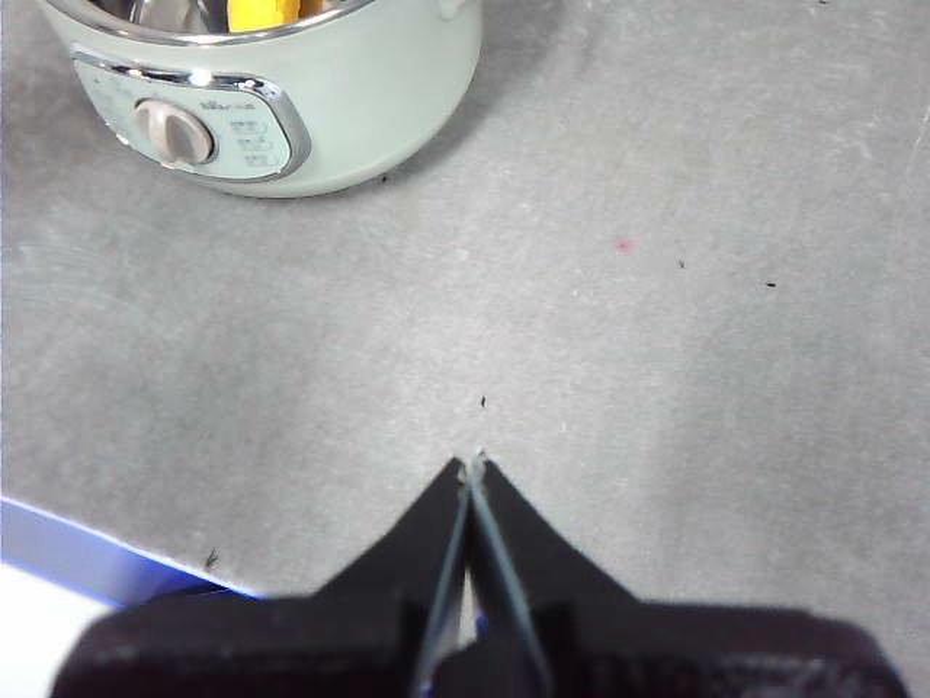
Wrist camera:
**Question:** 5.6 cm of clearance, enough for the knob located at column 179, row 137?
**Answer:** yep

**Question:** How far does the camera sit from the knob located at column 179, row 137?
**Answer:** 33.7 cm

